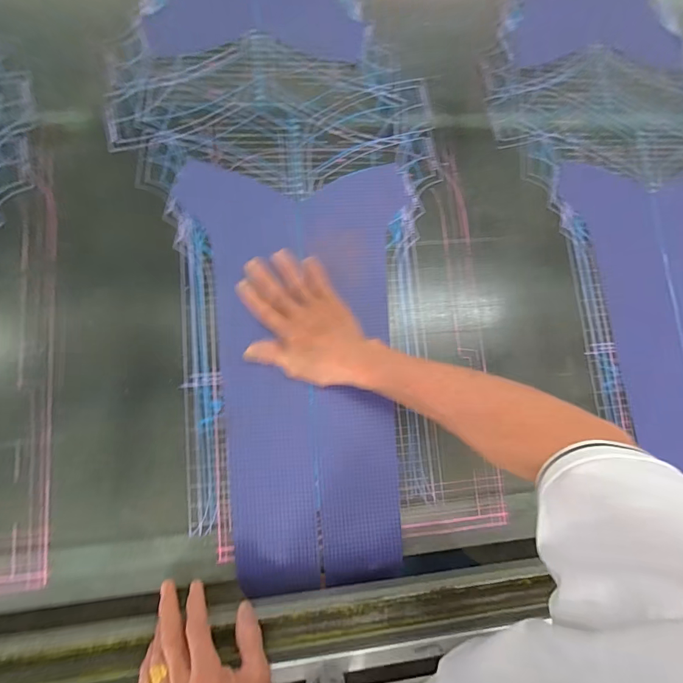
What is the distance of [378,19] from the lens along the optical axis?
498mm

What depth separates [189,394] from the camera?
1.352ft

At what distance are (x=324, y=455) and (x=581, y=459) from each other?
24.8 cm

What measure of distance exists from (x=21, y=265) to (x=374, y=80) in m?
0.47

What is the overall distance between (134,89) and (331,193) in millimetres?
260

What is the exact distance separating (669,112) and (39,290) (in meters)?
0.85

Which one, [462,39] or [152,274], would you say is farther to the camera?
[462,39]

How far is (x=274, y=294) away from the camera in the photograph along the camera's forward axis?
0.42 metres

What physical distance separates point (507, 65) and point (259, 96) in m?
0.34

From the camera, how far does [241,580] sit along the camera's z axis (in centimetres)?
39.1

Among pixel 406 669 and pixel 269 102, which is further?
pixel 269 102

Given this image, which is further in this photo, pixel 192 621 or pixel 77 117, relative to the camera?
pixel 77 117

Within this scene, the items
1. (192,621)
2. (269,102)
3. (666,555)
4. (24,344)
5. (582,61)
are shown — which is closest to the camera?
(666,555)

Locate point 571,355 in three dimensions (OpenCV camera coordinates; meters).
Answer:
(0.287, 0.017, 0.466)

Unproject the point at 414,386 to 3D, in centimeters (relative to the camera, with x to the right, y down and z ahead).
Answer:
(7.2, 4.4, 36.8)

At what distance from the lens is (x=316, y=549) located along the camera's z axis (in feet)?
1.32

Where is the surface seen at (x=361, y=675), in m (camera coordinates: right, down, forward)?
(0.019, 0.324, 0.365)

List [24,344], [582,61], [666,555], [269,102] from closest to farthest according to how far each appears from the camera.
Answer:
[666,555] < [24,344] < [269,102] < [582,61]

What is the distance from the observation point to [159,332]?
43.3 centimetres

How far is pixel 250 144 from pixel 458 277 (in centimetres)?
30.2

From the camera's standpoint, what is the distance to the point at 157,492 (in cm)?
40.3

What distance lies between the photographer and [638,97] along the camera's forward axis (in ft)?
1.73

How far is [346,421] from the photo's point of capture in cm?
42.7
